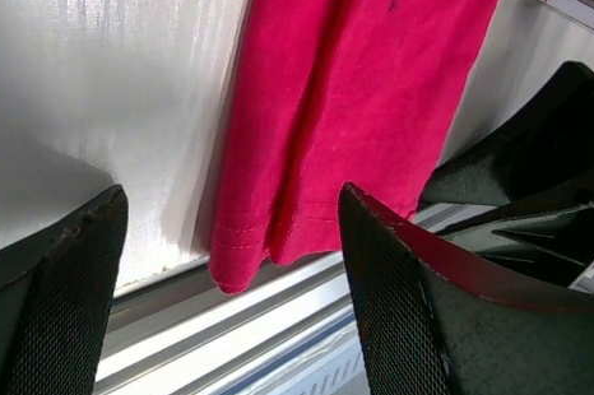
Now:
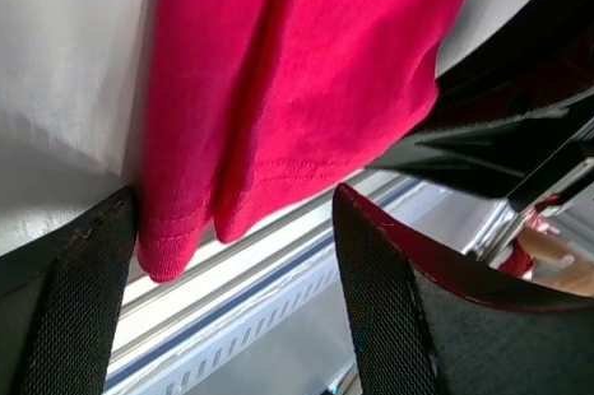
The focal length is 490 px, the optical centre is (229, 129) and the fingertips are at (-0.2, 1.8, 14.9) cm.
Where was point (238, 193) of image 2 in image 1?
[290, 216]
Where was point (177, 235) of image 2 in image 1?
[247, 244]
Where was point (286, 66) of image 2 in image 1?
[329, 117]
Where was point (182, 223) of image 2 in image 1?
[251, 234]
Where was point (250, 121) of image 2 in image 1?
[304, 156]
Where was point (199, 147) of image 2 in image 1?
[265, 170]
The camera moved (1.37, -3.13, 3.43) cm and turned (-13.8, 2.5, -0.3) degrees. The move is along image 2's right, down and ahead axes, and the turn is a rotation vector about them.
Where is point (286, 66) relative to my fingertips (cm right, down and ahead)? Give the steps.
In image 1: (329, 117)
Lens distortion: small
Without the rotation = (329, 117) rotated by (13.8, -2.5, 0.3) degrees = (310, -3)
Shift in y = -3 − 66 = -69 px
Pixels from centre = -3 − 129 = -132 px
Depth = (focal length × move down − pixels from centre × move ahead) / shift = (490 × (-3.13) − (-132) × 3.43) / (-69) = (-1533.7 − (-452.76)) / (-69) = -1080.94 / (-69) = 15.7 cm
Right of the camera = (x − centre x) × depth / focal length = (286 − 229) × 15.7 / 490 = 1.8 cm
Down from the camera = (y − centre y) × depth / focal length = (66 − 129) × 15.7 / 490 = -2.0 cm
From the fingertips = (right, down, depth) − fingertips = (1.8, -2.0, 15.7) − (-0.2, 1.8, 14.9) = (2.0, -3.8, 0.8) cm
Between the fingers? no
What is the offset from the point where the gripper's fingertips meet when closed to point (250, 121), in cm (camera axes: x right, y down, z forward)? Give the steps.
In image 1: (304, 156)
Lens distortion: small
Without the rotation = (304, 156) rotated by (13.8, -2.5, 0.3) degrees = (283, 37)
Shift in y = 37 − 121 = -84 px
Pixels from centre = 37 − 129 = -92 px
Depth = (focal length × move down − pixels from centre × move ahead) / shift = (490 × (-3.13) − (-92) × 3.43) / (-84) = (-1533.7 − (-315.56)) / (-84) = -1218.14 / (-84) = 14.5 cm
Right of the camera = (x − centre x) × depth / focal length = (250 − 229) × 14.5 / 490 = 0.6 cm
Down from the camera = (y − centre y) × depth / focal length = (121 − 129) × 14.5 / 490 = -0.2 cm
From the fingertips = (right, down, depth) − fingertips = (0.6, -0.2, 14.5) − (-0.2, 1.8, 14.9) = (0.8, -2.0, -0.4) cm
Between the fingers? maybe
